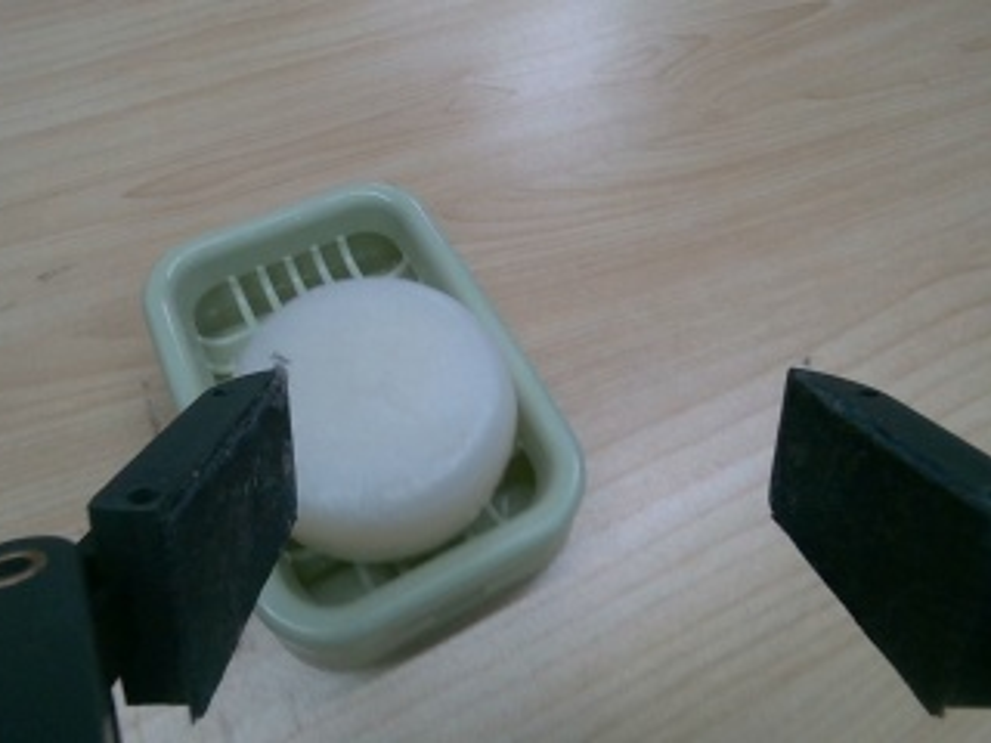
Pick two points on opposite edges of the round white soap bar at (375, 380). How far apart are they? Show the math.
Real span ~ 7.2 cm
Edges: (341, 283), (434, 546)
Apparent span = sqrt((434 - 341)**2 + (546 - 283)**2) = 279 px
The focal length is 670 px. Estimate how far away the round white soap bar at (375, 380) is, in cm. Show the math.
Depth = focal length * real span / apparent span = 670 * 7.2 / 279 = 17.3 cm
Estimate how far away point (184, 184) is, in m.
0.243
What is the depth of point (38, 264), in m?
0.222
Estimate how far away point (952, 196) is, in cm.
25.8
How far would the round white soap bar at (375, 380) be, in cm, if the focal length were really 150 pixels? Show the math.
Depth = focal length * real span / apparent span = 150 * 7.2 / 279 = 3.9 cm
